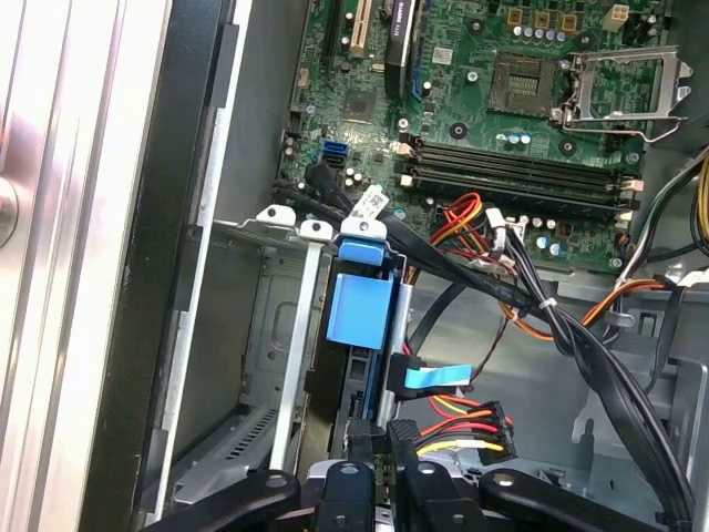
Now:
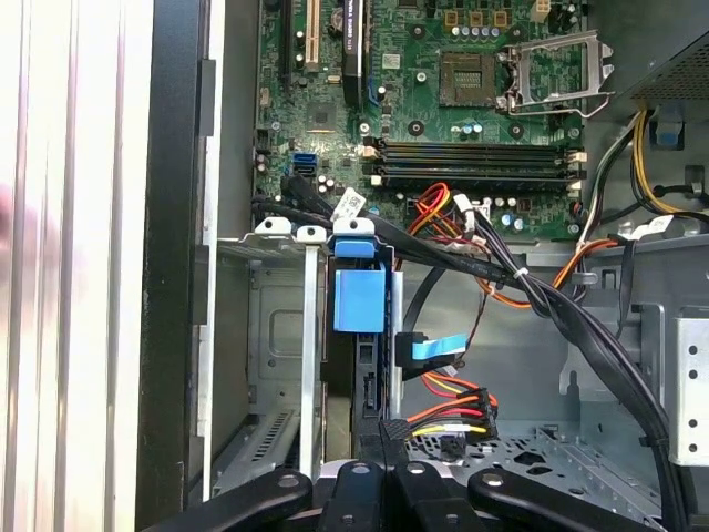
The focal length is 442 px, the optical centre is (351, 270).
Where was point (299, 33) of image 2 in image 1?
[349, 15]
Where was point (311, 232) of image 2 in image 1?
[317, 227]
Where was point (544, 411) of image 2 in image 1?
[552, 454]
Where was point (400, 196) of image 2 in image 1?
[430, 201]
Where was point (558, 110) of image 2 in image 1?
[619, 130]
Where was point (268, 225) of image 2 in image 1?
[271, 213]
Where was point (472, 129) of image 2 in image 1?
[519, 139]
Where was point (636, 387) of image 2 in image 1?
[659, 452]
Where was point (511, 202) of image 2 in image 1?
[550, 224]
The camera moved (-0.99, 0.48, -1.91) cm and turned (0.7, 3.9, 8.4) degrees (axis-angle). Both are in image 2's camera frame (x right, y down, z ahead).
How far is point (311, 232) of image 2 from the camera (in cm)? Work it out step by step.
In image 1: (317, 227)
Lens distortion: small
Without the rotation = (317, 227) rotated by (-0.7, -3.9, -8.4) degrees = (281, 240)
Parallax in x = 281 - 311 = -30 px
Pixels from centre = 281 - 351 = -70 px
Depth = (focal length * move right - pixels from centre * move ahead) / parallax = (442 * (-0.99) - (-70) * (-1.91)) / (-30) = (-437.58 - 133.7) / (-30) = -571.28 / (-30) = 19.0 cm
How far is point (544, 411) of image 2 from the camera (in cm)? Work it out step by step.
In image 1: (552, 454)
Lens distortion: small
Without the rotation = (552, 454) rotated by (-0.7, -3.9, -8.4) degrees = (542, 426)
Parallax in y = 426 - 411 = 15 px
Pixels from centre = 426 - 270 = 156 px
Depth = (focal length * move down - pixels from centre * move ahead) / parallax = (442 * 0.48 - 156 * (-1.91)) / 15 = (212.16 - (-297.96)) / 15 = 510.12 / 15 = 34.0 cm
